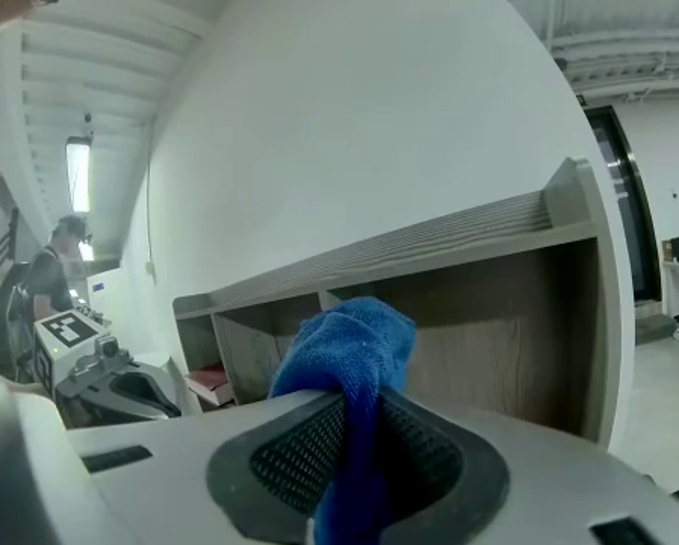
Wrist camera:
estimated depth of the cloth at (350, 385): 0.097 m
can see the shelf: YES
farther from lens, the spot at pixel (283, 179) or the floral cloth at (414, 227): floral cloth not found
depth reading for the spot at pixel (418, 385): 0.326 m
